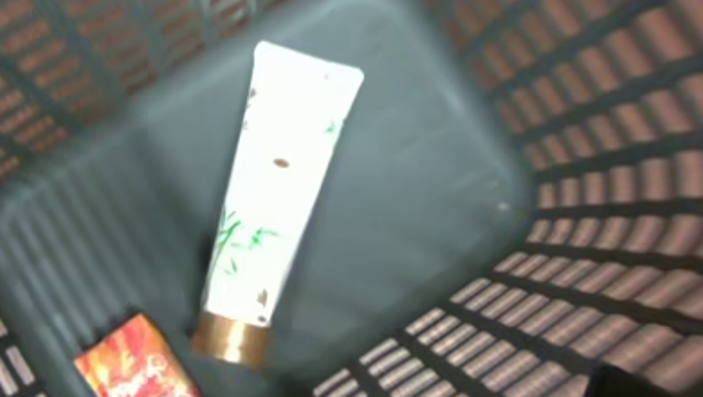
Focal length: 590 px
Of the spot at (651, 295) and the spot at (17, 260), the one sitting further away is the spot at (17, 260).
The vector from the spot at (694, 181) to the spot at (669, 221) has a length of 2.5 cm.
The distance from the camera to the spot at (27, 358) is 34.7 cm.
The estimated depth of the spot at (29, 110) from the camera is 30.4 cm.
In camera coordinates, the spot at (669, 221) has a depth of 32.1 cm.
